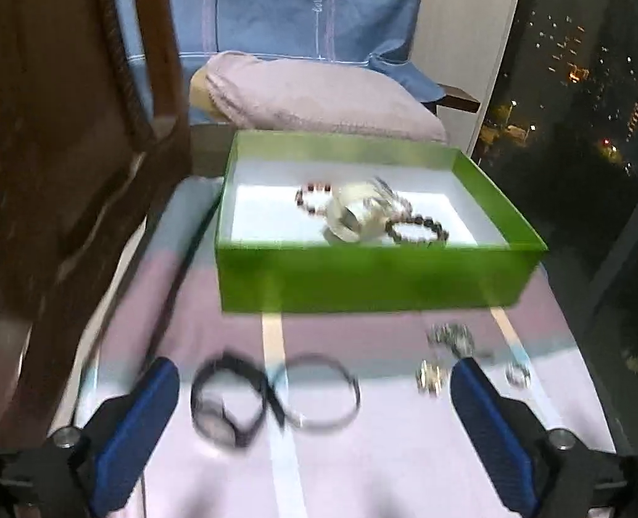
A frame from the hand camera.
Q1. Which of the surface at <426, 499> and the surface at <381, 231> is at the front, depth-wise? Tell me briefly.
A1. That's the surface at <426, 499>.

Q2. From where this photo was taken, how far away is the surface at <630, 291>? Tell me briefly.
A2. Approximately 25.0 inches.

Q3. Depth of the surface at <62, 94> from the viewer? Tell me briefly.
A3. Approximately 6.4 inches.

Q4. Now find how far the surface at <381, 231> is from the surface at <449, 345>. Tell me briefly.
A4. My estimate is 5.9 inches.

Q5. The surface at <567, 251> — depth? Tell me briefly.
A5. 34.4 inches from the camera.

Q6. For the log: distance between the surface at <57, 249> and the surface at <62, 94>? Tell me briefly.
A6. Estimated: 3.5 inches.

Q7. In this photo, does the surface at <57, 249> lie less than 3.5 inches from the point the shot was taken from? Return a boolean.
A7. false

